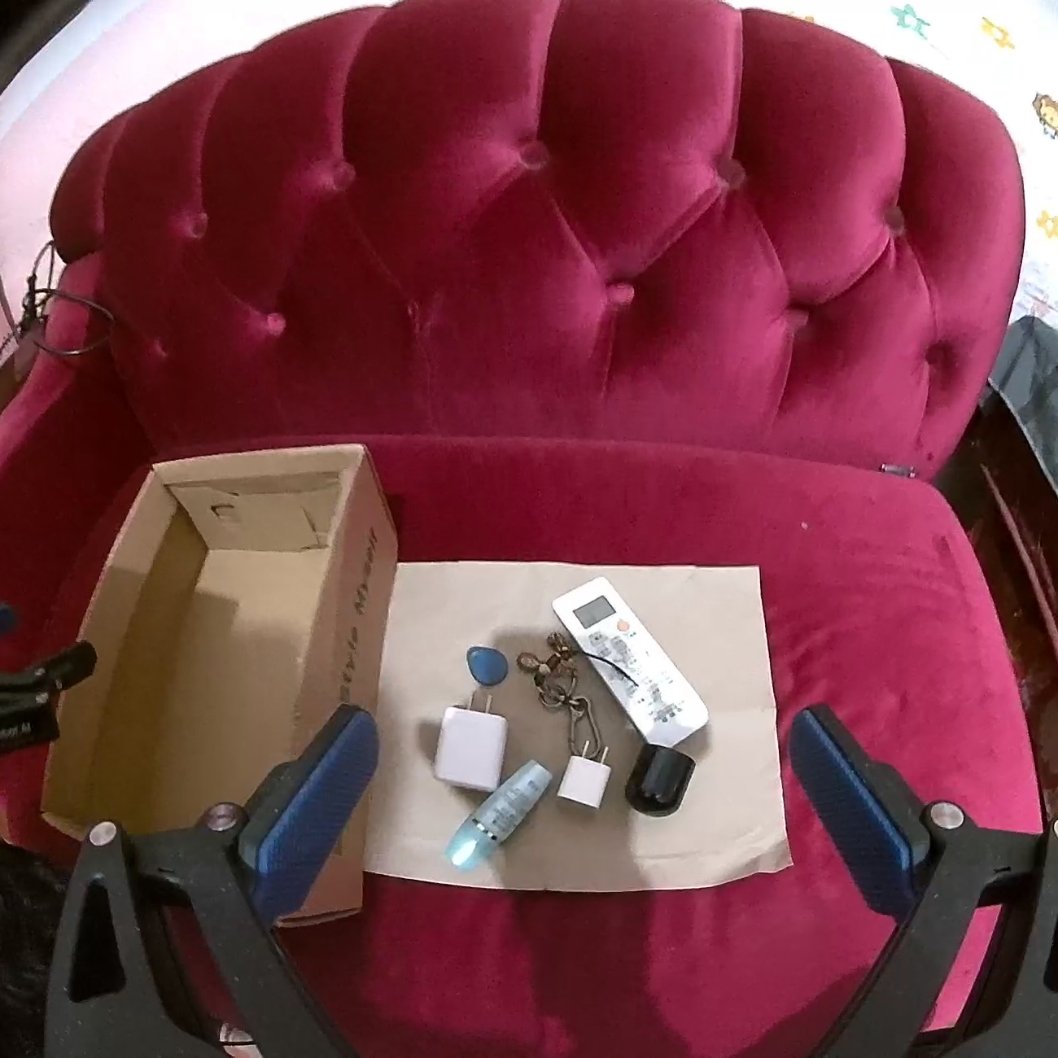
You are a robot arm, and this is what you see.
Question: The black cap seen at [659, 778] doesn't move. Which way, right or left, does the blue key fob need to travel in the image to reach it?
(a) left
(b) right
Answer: b

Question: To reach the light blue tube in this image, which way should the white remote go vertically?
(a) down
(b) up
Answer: a

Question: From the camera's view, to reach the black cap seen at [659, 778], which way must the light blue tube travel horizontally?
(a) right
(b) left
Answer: a

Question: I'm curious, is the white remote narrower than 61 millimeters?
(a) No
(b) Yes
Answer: b

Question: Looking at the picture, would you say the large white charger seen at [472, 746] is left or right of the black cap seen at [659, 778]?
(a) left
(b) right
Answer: a

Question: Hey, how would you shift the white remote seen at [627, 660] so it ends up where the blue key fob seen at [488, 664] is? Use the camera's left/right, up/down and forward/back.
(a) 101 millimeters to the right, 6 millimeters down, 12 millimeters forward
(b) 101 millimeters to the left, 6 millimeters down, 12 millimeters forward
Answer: b

